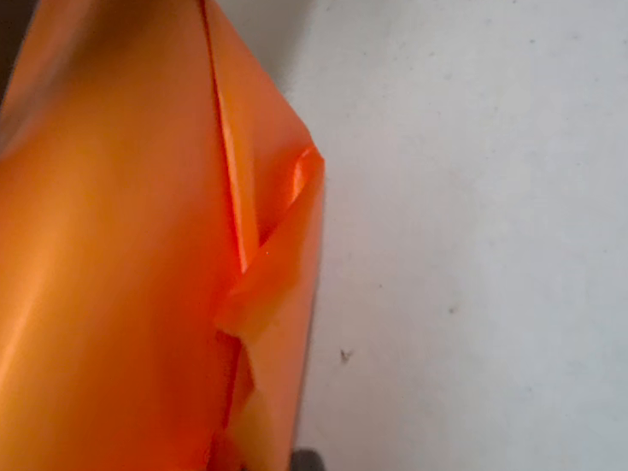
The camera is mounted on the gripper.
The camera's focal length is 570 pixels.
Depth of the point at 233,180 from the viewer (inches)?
The point at 233,180 sits 4.4 inches from the camera.
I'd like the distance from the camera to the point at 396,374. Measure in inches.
In camera coordinates, the point at 396,374 has a depth of 5.2 inches.
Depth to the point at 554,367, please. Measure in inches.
The distance from the camera to the point at 554,367 comes out to 4.6 inches.
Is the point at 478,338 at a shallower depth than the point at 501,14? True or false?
True
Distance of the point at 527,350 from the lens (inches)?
From the lens, the point at 527,350 is about 4.8 inches away.
